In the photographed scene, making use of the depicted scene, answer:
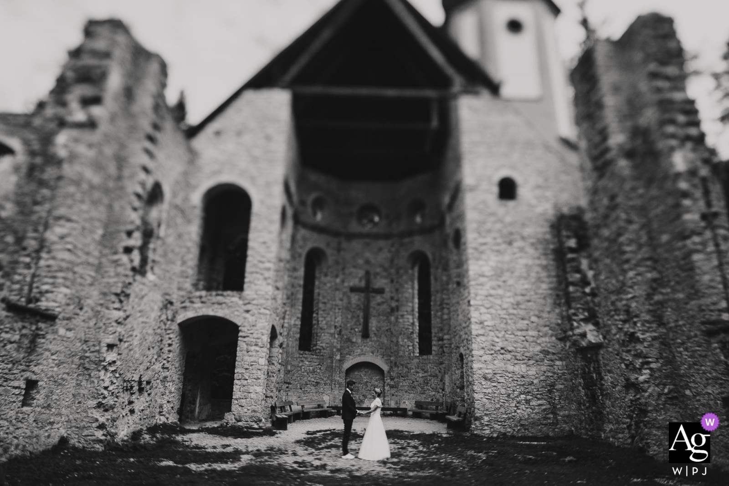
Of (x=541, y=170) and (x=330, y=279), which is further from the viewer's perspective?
(x=330, y=279)

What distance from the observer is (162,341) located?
35.3ft

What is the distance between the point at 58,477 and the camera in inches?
240

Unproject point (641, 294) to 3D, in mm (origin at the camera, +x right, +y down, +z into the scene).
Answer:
(5218, 971, 8414)

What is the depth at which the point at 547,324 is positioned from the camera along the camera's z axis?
11219mm

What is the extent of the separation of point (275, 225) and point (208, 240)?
342cm

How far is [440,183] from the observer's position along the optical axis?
1622 centimetres

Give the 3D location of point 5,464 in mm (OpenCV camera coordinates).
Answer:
(-5068, 3128, 6305)

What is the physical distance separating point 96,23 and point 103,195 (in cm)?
389

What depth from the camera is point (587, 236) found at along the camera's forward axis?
11516 millimetres

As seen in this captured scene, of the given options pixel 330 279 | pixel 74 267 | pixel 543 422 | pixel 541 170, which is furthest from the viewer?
pixel 330 279

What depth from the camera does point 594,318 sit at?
34.9 feet

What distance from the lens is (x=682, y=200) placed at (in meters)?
8.02

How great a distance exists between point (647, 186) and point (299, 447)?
28.2 ft

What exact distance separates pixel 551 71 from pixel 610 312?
657 inches

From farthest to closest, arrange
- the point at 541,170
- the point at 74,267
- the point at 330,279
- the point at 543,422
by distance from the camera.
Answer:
the point at 330,279, the point at 541,170, the point at 543,422, the point at 74,267

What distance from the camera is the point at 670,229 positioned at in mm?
8141

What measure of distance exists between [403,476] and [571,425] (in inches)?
222

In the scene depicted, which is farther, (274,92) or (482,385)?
(274,92)

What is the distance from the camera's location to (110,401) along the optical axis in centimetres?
828

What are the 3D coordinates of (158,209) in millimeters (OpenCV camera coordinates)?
(-5020, -821, 10867)

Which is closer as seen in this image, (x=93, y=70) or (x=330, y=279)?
(x=93, y=70)

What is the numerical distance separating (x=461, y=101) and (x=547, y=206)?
4265 mm
